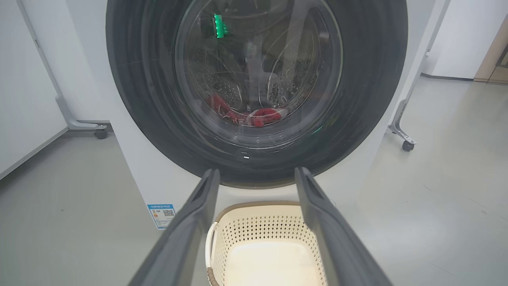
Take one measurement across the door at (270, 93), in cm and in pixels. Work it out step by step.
Physical span ~ 45.5 cm
Edge pixels: (119, 93), (393, 93)
Apparent span = 393 - 119 = 274 px
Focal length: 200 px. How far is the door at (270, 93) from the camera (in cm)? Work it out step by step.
Distance = focal length * physical span / apparent span = 200 * 45.5 / 274 = 33.2 cm
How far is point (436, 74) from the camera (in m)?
2.543
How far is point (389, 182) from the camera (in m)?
0.774
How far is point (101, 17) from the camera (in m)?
0.278
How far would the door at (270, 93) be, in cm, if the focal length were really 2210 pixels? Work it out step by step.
Distance = focal length * physical span / apparent span = 2210 * 45.5 / 274 = 367.0 cm
